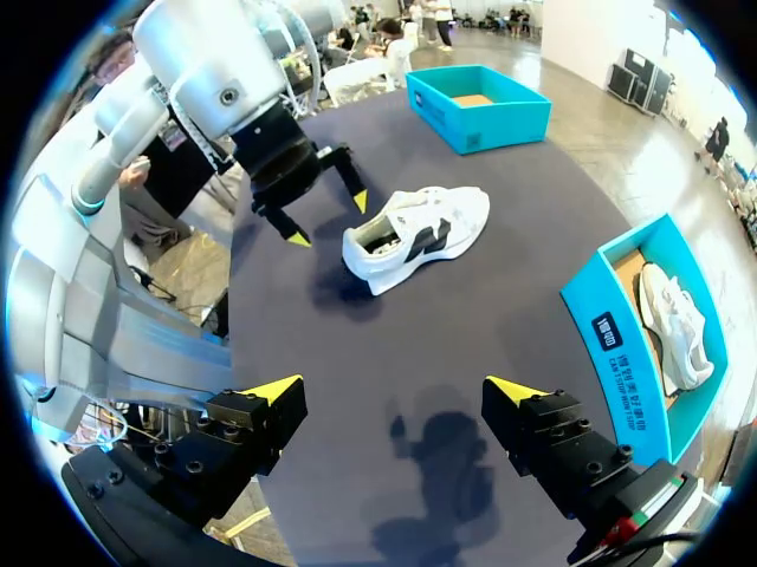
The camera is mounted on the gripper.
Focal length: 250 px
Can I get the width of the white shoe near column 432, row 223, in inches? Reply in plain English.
The true width of the white shoe near column 432, row 223 is 5.0 inches.
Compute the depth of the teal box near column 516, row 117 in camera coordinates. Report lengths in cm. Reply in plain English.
Seen from the camera, the teal box near column 516, row 117 lies at a depth of 46.3 centimeters.
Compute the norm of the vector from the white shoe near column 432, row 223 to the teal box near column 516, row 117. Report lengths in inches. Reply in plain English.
The straight-line distance between the white shoe near column 432, row 223 and the teal box near column 516, row 117 is 16.8 inches.
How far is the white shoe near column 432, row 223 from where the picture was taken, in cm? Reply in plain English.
Relative to the camera, the white shoe near column 432, row 223 sits at a depth of 37.6 centimeters.
